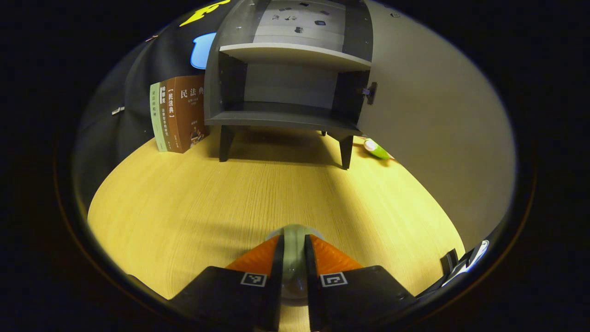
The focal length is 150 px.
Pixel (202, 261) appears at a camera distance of 14 cm.
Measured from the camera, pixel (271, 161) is 37 cm away.
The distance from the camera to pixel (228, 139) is 33 cm.
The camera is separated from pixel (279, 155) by 40 cm.
